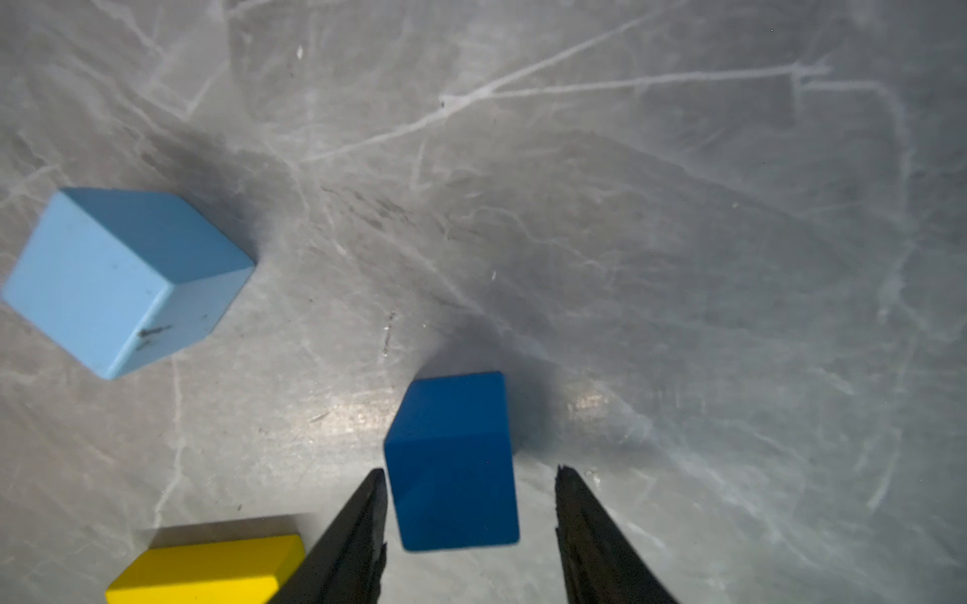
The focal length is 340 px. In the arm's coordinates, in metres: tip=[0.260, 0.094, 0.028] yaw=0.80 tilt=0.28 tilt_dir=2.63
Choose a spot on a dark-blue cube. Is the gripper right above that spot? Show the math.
Dark-blue cube: at (448, 439)
Going straight down, the gripper lands at: (468, 486)
Gap right in the picture ≈ -0.005 m
Gap up in the picture ≈ 0.022 m
Picture right, in the arm's axes = (cos(yaw), sin(yaw)) = (cos(0.80), sin(0.80)) = (0.697, 0.717)
Picture up, in the arm's axes = (-sin(yaw), cos(yaw)) = (-0.717, 0.697)
Move = gap right · picture right + gap up · picture up = -0.005 · (0.697, 0.717) + 0.022 · (-0.717, 0.697) = (-0.019, 0.012) m
New position = tip + move = (0.260, 0.094) + (-0.019, 0.012) = (0.241, 0.106) m
Distance to move = √((-0.019)² + 0.012²) = 0.022 m
Lined up (within 0.02 m)? 0.022 ≥ 0.02, so no
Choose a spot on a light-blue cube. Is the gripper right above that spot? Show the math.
Light-blue cube: at (126, 280)
Going straight down, the gripper lands at: (468, 486)
Gap right in the picture ≈ -0.075 m
Gap up in the picture ≈ 0.056 m
Picture right, in the arm's axes = (cos(yaw), sin(yaw)) = (cos(0.80), sin(0.80)) = (0.697, 0.717)
Picture up, in the arm's axes = (-sin(yaw), cos(yaw)) = (-0.717, 0.697)
Move = gap right · picture right + gap up · picture up = -0.075 · (0.697, 0.717) + 0.056 · (-0.717, 0.697) = (-0.092, -0.015) m
New position = tip + move = (0.260, 0.094) + (-0.092, -0.015) = (0.168, 0.079) m
Distance to move = √((-0.092)² + (-0.015)²) = 0.093 m
Lined up (within 0.02 m)? 0.093 ≥ 0.02, so no
